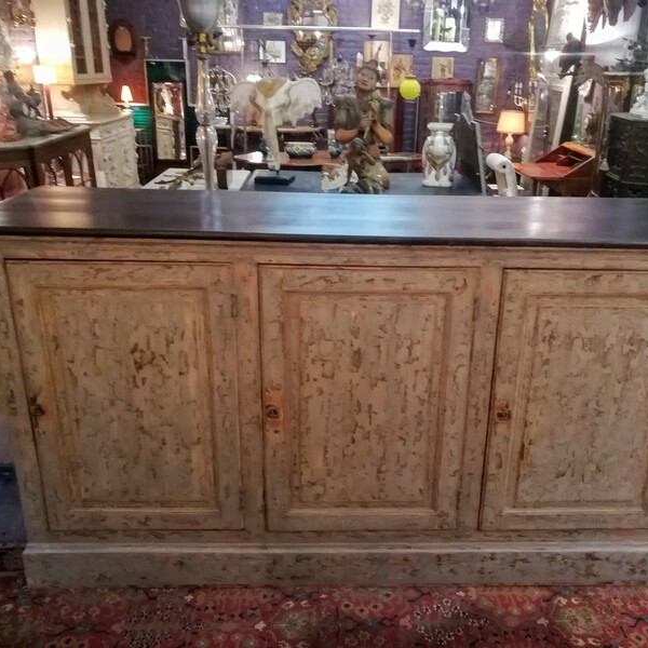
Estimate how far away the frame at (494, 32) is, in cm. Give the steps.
Opposite edges: (494, 17), (494, 43)
True span ≈ 25.5 cm
Span in the image = 43 − 17 = 26 px
Focal length ≈ 650 px
Distance = focal length × true span ÷ span in the image = 650 × 25.5 ÷ 26 = 637.5 cm
